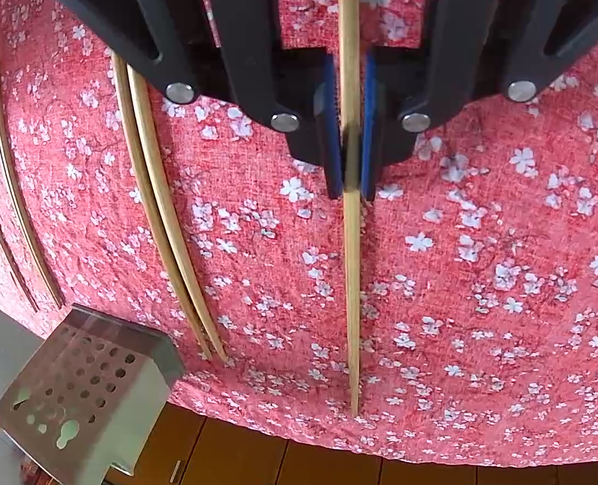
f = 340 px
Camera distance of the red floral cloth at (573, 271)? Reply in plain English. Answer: Close to 116 mm.
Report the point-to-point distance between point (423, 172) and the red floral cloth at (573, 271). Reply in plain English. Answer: About 85 mm, straight-line.
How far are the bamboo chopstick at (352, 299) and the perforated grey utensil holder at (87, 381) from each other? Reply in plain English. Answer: Around 204 mm.
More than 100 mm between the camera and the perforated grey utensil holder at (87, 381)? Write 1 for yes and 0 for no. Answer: 1
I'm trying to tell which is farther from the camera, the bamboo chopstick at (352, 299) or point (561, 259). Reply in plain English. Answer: The farther one is the bamboo chopstick at (352, 299).
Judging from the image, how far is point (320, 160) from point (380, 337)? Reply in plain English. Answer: Somewhere around 116 mm.
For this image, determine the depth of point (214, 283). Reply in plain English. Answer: Close to 188 mm.
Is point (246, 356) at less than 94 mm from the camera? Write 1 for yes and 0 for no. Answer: 0
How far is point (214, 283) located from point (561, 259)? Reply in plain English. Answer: Roughly 177 mm in a straight line.
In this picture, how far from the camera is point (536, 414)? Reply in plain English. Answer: 179 mm from the camera.
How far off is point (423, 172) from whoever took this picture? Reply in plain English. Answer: Approximately 118 mm.
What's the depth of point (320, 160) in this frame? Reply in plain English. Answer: Maybe 94 mm.
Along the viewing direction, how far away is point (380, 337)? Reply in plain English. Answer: That's 175 mm.
